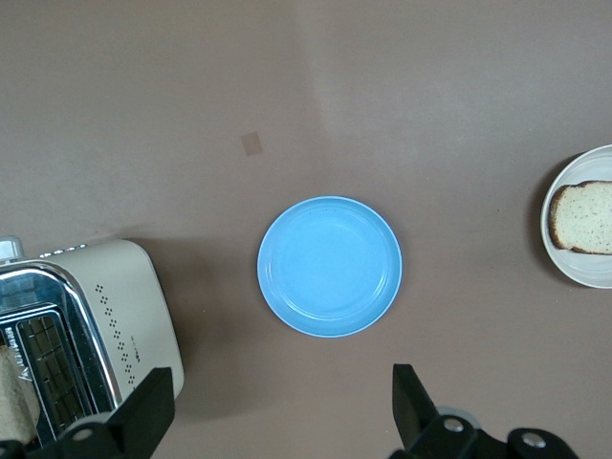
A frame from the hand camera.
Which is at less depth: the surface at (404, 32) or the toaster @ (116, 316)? the toaster @ (116, 316)
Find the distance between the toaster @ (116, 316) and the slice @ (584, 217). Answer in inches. 23.9 inches
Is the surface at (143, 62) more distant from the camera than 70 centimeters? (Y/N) N
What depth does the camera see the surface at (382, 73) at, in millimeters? 500 millimeters
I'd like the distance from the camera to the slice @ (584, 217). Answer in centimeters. 50.5 centimeters
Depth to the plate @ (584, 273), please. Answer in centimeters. 52.3 centimeters
